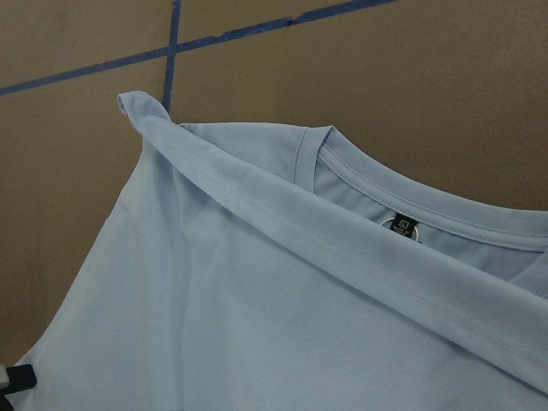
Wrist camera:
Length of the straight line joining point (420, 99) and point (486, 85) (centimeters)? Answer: 4.2 cm
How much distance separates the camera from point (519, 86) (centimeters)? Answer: 25.9 cm
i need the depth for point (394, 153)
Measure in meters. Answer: 0.281 m
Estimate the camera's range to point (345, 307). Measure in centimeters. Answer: 26.8 cm
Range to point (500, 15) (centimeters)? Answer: 27.5 cm
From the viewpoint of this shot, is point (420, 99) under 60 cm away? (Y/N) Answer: Y
